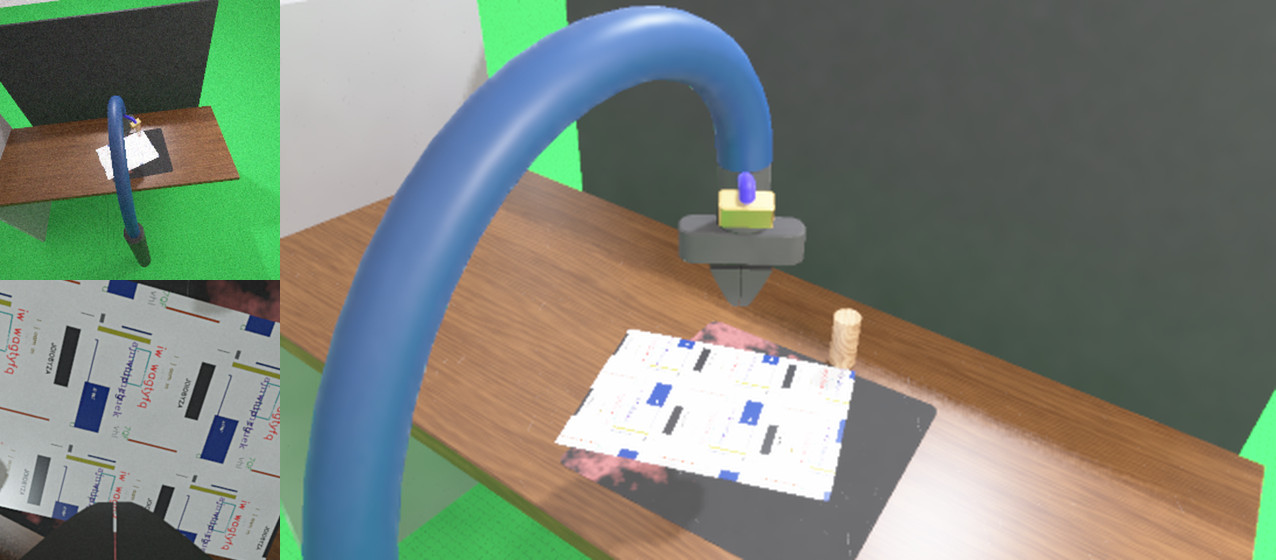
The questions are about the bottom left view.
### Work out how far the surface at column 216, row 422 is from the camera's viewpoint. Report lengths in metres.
~0.308 m

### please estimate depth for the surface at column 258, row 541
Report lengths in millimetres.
~344 mm

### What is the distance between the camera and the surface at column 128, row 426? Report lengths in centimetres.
~30.4 cm

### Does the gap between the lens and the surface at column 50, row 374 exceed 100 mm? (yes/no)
yes

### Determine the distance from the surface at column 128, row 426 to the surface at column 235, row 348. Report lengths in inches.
~4.2 in

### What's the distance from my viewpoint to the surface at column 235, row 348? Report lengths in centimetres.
~29.1 cm

